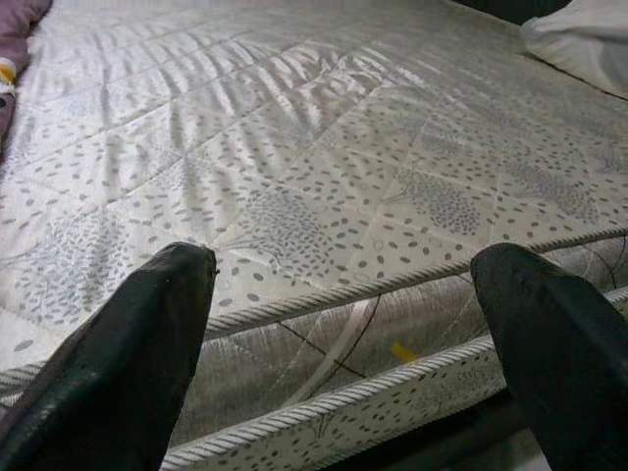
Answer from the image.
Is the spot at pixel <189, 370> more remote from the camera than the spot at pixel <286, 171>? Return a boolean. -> false
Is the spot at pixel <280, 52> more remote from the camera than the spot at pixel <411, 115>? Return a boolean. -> true
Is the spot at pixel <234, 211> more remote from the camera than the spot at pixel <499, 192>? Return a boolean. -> false
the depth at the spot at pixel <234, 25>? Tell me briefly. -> Its depth is about 780 mm.
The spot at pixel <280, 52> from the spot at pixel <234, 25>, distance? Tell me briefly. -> ~171 mm
